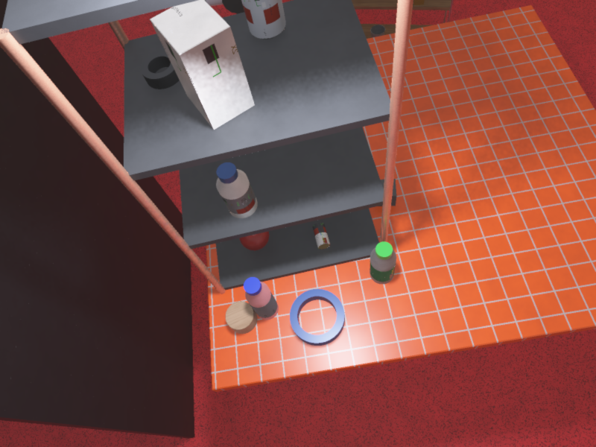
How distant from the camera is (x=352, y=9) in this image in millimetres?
631

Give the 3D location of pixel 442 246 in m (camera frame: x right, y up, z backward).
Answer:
(0.295, -0.048, -0.906)

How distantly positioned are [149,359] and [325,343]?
0.716m

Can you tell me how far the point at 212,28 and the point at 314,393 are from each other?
139.3cm

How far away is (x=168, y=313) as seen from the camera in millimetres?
1542

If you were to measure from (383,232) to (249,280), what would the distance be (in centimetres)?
25.8

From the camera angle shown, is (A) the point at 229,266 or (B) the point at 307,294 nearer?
(B) the point at 307,294

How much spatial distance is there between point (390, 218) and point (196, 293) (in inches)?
43.78

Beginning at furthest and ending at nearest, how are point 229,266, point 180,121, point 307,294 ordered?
point 229,266 > point 307,294 > point 180,121

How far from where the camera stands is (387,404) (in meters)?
1.537

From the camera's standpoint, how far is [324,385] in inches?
62.73

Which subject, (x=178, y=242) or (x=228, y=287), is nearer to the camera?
(x=178, y=242)

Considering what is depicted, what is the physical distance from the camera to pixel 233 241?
3.156ft

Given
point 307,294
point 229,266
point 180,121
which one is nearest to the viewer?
point 180,121

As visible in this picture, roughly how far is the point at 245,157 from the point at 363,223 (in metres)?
0.299

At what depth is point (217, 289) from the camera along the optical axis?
896 mm

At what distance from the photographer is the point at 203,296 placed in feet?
5.955

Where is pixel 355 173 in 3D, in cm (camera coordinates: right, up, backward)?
(9.8, 8.6, -75.2)

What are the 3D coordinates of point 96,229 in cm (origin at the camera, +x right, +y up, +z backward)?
(-52.6, -1.7, -115.3)

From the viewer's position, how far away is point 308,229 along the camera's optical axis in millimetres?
952

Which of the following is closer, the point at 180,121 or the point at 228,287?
the point at 180,121

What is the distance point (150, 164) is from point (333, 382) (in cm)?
126.8

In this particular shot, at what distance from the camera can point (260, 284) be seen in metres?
0.768
